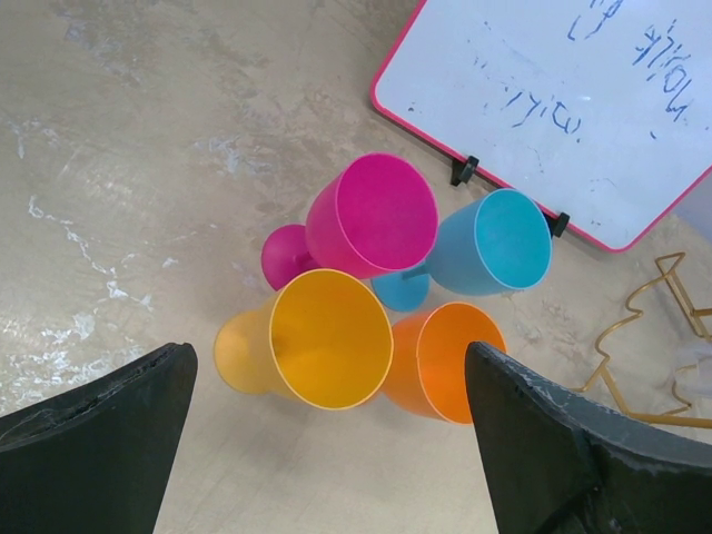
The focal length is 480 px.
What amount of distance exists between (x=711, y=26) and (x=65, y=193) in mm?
646

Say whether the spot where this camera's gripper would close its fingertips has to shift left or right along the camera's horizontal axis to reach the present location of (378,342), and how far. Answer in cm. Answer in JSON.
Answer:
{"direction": "right", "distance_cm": 2.3}

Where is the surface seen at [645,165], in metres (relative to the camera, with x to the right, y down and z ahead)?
(0.353, -0.124, 0.580)

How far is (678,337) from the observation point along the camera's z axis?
74.6 cm

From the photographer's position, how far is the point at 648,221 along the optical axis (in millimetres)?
627

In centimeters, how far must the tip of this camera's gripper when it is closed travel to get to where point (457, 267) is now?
25.3

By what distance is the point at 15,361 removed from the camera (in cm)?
34.4

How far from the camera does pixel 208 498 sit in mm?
386

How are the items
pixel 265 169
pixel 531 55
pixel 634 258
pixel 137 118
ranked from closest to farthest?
pixel 137 118 < pixel 265 169 < pixel 531 55 < pixel 634 258

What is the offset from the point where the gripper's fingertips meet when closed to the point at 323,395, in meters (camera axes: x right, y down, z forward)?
(-0.013, 0.057, 0.163)

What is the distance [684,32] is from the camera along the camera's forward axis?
0.500m

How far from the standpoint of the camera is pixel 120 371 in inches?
4.40

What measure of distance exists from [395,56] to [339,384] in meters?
0.353

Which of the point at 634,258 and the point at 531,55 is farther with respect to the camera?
the point at 634,258

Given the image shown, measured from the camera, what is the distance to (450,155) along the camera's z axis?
56.5 cm

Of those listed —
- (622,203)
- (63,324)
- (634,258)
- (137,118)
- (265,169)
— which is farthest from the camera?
(634,258)

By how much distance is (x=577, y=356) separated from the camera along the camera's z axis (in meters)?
0.627

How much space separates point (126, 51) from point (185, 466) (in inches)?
14.44

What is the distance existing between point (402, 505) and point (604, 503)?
0.446 m

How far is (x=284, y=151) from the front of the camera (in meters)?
0.485

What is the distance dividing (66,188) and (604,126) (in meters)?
0.558

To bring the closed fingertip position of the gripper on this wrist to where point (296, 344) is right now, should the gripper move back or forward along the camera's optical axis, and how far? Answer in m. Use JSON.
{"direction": "forward", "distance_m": 0.232}

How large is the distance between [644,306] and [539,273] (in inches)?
17.41

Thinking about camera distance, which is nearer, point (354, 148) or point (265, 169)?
point (265, 169)

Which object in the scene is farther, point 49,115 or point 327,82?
point 327,82

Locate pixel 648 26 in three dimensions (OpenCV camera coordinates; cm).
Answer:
(30.3, -25.0, 49.5)

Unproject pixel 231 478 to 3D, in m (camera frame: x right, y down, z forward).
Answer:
(-0.105, 0.178, 0.398)
